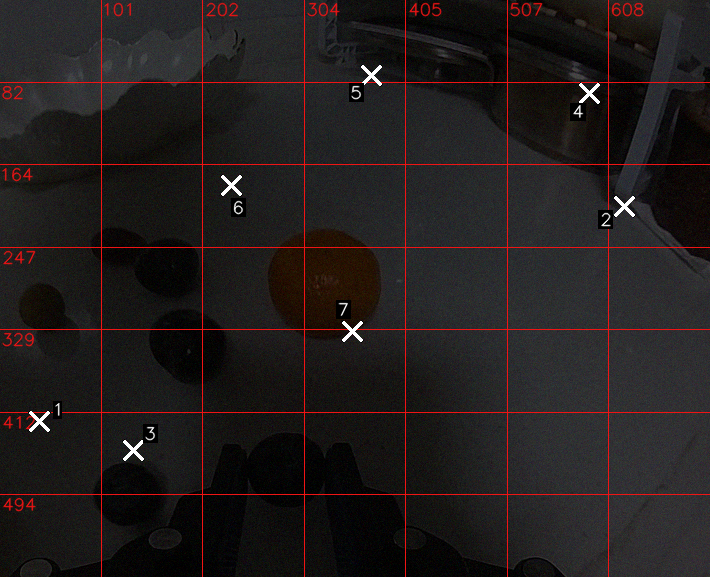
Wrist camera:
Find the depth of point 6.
26.1 centimetres

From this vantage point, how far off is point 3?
12.9 centimetres

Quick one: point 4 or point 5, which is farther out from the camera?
point 5

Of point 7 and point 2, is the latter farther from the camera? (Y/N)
Y

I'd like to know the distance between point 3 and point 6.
18.0 centimetres

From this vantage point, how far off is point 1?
13.0 centimetres

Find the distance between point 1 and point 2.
40.9 centimetres

